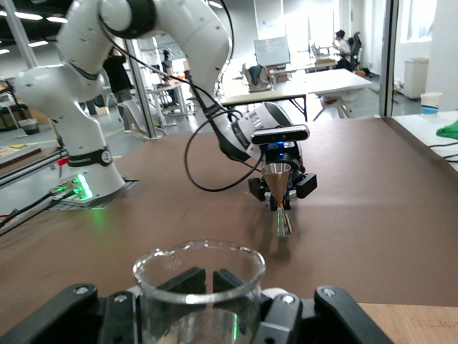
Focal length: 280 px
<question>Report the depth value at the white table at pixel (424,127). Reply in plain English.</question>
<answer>The depth of the white table at pixel (424,127) is 101.1 cm.</answer>
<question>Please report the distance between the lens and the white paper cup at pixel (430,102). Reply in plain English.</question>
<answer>Measured from the camera, the white paper cup at pixel (430,102) is 111.2 cm away.</answer>
